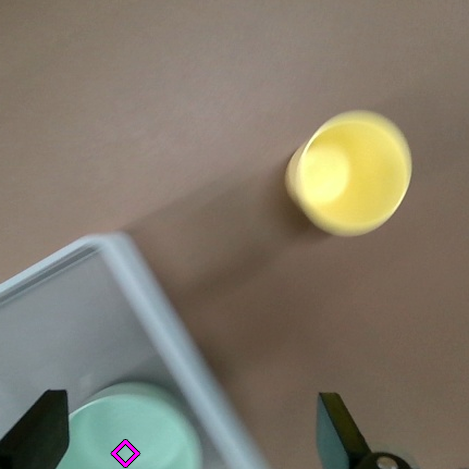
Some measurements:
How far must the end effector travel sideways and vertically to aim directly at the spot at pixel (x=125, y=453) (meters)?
left 0.078 metres; down 0.153 metres
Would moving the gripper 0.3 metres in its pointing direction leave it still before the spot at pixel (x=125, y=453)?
no
